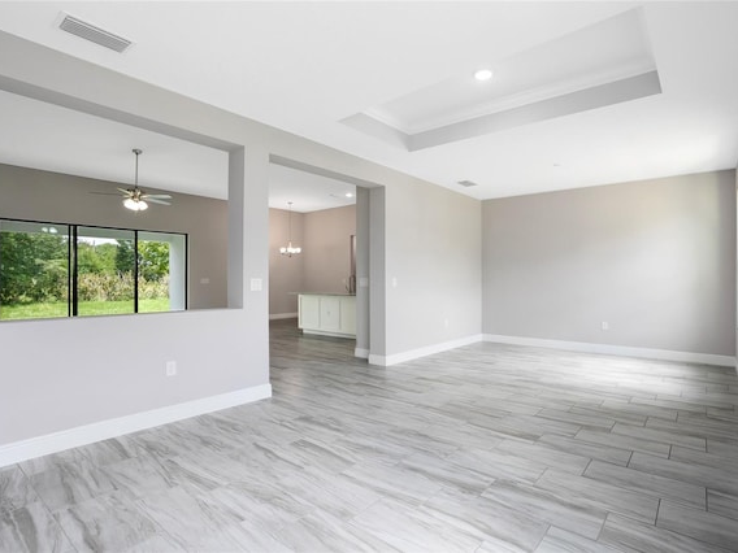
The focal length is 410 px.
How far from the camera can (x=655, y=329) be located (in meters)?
5.90

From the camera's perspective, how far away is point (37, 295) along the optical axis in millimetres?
6875

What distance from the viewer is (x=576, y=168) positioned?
214 inches

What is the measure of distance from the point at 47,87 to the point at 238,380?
2.69 metres

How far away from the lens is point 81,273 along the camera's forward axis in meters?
7.39

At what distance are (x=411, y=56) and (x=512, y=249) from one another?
5140 millimetres

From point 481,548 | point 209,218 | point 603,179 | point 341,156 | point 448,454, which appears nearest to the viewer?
point 481,548

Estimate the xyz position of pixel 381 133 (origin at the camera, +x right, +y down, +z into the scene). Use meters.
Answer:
(0.14, -1.60, 4.58)

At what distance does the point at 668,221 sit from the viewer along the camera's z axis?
228 inches

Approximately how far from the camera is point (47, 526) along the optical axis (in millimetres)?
2062

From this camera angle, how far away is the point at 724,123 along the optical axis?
3.79 metres

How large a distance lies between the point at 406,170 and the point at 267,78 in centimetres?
290

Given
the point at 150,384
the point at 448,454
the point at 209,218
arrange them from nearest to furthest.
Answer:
the point at 448,454 → the point at 150,384 → the point at 209,218

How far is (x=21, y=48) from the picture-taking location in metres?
2.71

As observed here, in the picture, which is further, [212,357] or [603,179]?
[603,179]

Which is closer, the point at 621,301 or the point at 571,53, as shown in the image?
the point at 571,53

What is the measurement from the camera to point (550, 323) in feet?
22.6

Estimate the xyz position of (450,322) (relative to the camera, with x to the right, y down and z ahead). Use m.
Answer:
(1.38, 0.77, 6.88)

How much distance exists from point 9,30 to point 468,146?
3892 mm

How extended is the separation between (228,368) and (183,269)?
18.5 ft

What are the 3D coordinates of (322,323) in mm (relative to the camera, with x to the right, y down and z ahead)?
(-916, 950, 8324)

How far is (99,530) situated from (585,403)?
3810 mm

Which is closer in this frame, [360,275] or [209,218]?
[360,275]
